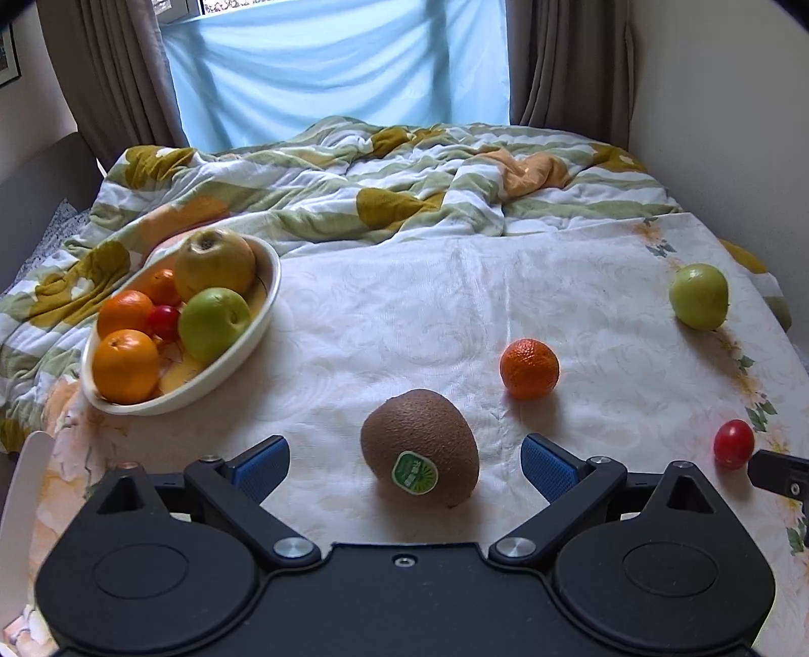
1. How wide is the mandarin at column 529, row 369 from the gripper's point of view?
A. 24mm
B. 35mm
B.
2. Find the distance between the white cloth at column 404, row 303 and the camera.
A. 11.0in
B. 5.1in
A.
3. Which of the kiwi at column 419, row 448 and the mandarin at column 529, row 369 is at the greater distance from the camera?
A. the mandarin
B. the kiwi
A.
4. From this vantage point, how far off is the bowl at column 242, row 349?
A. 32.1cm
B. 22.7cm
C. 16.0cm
B.
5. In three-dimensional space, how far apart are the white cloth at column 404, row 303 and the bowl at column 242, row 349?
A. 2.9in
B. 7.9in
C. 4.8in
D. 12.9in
C.
